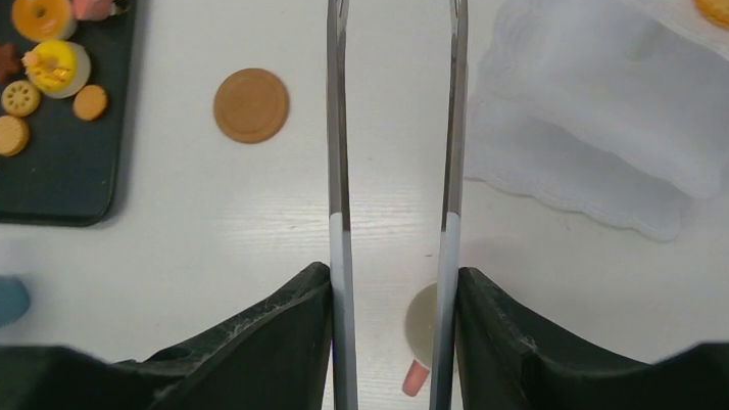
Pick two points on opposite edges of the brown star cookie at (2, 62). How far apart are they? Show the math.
True span ≈ 4.5 cm
Endpoints: (1, 82), (3, 45)
Span in the image = √((3 - 1)² + (82 - 45)²) = 37 px
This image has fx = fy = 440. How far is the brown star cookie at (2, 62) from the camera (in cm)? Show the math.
Depth = focal length · true span / span in the image = 440 · 4.5 / 37 = 53.5 cm
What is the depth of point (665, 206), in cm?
45.9
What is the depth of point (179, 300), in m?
0.505
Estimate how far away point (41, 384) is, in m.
0.032
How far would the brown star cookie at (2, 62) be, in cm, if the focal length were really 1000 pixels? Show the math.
Depth = focal length · true span / span in the image = 1000 · 4.5 / 37 = 121.6 cm
